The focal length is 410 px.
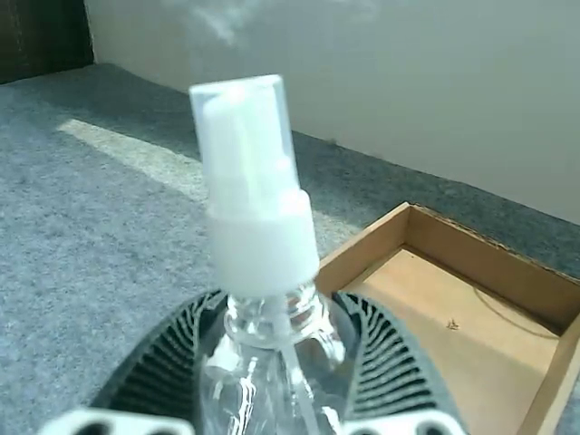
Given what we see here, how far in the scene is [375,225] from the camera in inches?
12.64

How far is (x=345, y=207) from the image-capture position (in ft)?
1.343

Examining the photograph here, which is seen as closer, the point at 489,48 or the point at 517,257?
the point at 517,257

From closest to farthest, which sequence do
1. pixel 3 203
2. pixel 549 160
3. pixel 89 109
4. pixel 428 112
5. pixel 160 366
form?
pixel 160 366
pixel 3 203
pixel 549 160
pixel 428 112
pixel 89 109

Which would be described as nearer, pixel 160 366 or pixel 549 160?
pixel 160 366

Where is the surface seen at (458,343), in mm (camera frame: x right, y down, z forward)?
(109, 86, 283)

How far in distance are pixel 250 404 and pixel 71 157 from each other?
0.436 m

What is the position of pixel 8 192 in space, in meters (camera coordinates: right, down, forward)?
(-0.272, -0.024, 0.381)

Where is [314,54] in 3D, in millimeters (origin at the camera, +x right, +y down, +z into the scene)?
(16, -193, 485)

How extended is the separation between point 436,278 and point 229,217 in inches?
10.89

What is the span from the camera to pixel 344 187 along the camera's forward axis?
44.2cm

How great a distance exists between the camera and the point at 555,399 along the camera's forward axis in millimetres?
209

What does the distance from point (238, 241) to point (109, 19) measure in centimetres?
68.5

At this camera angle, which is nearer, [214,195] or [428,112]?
[214,195]

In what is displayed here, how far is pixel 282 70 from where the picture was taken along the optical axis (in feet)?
1.696

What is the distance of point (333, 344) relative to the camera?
0.323 ft

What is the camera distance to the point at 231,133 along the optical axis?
8.8cm

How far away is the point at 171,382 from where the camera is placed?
84 millimetres

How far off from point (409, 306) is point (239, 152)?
25.1 cm

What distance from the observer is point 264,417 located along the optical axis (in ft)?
0.295

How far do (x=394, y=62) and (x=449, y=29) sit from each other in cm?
6.2

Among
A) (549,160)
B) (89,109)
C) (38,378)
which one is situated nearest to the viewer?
(38,378)

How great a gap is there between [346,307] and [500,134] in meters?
0.380
